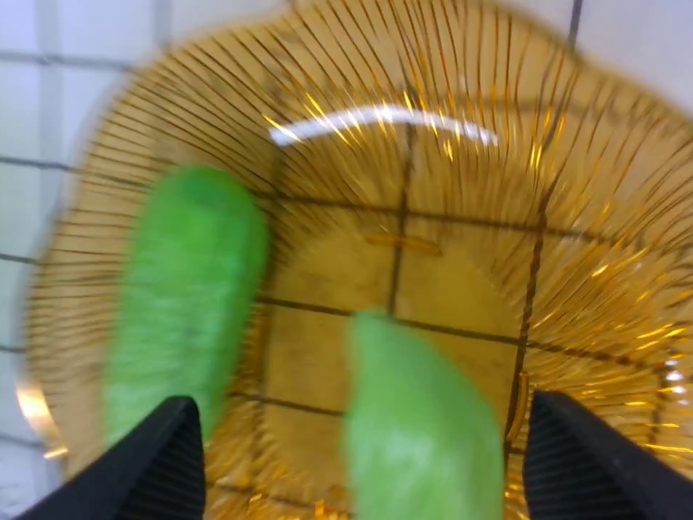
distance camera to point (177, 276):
20.7 cm
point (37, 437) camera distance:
27.8 cm
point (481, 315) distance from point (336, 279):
5.3 cm
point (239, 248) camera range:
20.9 cm
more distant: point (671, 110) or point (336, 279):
point (336, 279)
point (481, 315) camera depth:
22.7 cm
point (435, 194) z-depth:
22.3 cm
